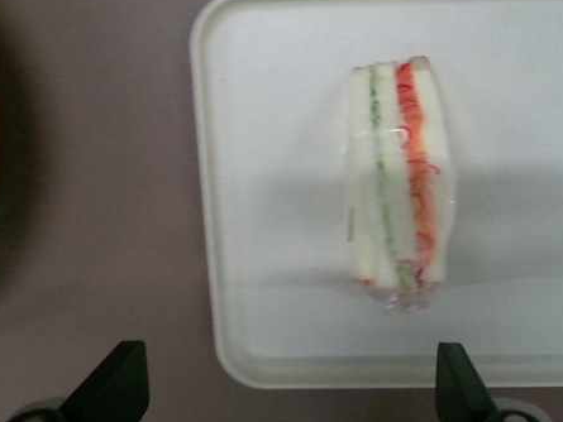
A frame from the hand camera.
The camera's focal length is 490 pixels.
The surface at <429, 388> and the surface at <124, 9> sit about 33 cm from each other.
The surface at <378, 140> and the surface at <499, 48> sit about 10 cm from each other.
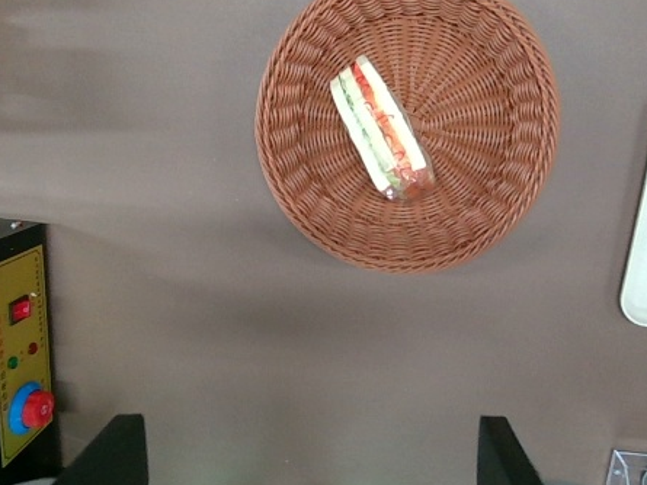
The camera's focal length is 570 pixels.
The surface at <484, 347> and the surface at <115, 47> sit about 53 cm from each other.
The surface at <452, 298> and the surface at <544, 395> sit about 17 cm from each other.
